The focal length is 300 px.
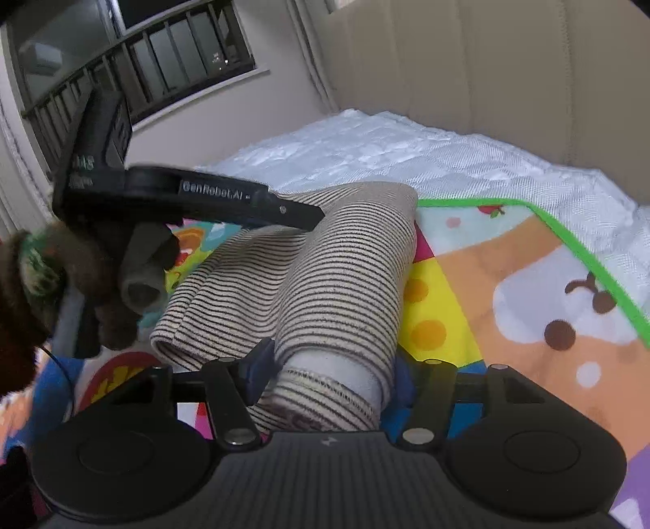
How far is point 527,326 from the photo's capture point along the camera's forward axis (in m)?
0.159

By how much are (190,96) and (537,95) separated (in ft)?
5.389

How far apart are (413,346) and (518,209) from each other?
164 mm

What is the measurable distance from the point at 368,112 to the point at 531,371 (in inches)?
29.22

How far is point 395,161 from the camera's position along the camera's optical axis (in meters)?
0.406

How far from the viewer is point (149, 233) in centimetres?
15.3

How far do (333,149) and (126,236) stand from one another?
44.6 centimetres

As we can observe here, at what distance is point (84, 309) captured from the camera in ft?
0.437

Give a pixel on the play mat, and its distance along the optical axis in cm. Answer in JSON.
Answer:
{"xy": [500, 281], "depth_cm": 19.1}

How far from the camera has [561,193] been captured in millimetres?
246

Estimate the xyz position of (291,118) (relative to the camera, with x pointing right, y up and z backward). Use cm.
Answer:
(-20.8, 89.4, -155.8)

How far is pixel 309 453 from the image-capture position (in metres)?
0.052

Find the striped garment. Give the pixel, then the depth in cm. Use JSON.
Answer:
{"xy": [345, 277], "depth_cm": 12.7}

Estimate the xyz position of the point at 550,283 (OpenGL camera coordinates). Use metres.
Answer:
(0.157, -0.006, -0.170)

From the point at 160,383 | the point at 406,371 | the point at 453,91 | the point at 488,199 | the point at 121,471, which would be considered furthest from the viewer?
the point at 453,91

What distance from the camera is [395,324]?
12.2 centimetres

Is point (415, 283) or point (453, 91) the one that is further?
point (453, 91)

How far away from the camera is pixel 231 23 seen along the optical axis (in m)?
1.199

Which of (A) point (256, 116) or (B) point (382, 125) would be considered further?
(A) point (256, 116)
